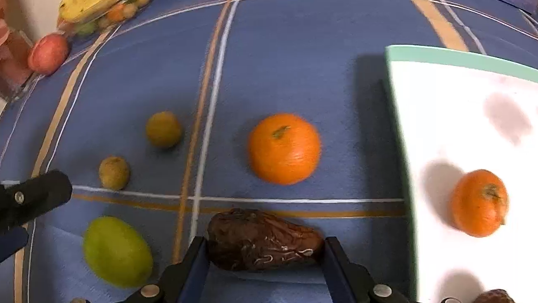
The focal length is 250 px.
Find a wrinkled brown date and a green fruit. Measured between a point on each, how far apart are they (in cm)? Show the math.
Wrinkled brown date: at (247, 239), depth ≈ 10.7 cm
Green fruit: at (116, 252), depth ≈ 11.7 cm
Offset across the image ≈ 7.4 cm
Depth offset = 11.7 - 10.7 = 1.0 cm
Straight-line distance = √(offset across the image² + depth offset²) = √(7.4² + 1.0²) = 7.5 cm
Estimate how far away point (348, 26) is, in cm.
18.1
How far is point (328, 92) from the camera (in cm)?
16.1
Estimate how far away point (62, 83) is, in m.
0.27
